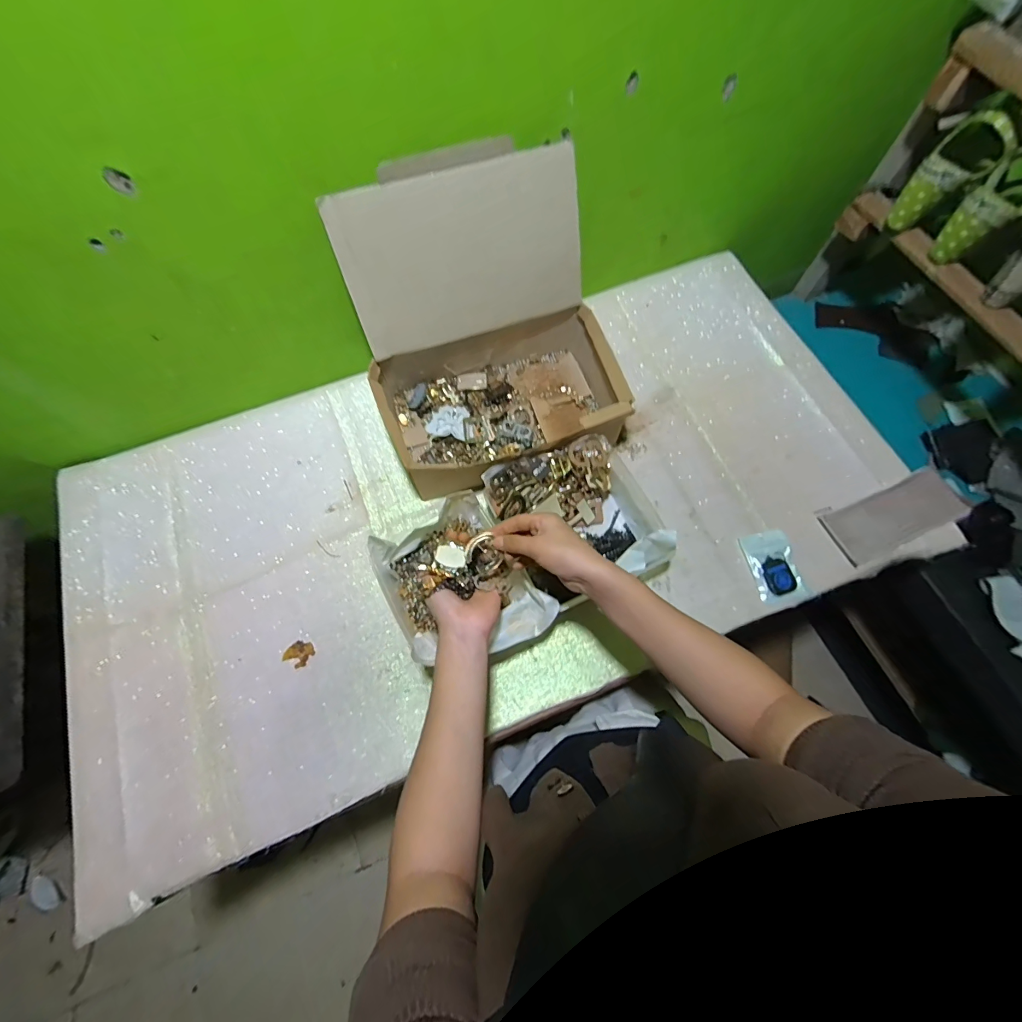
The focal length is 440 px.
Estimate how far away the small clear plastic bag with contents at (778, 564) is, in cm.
61.9
